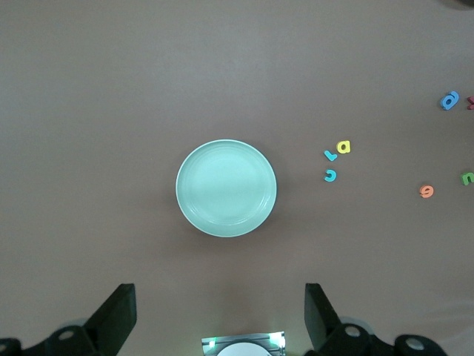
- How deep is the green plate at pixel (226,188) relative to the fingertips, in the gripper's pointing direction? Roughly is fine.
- 17 in.
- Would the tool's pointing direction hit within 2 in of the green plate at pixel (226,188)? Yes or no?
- Yes.
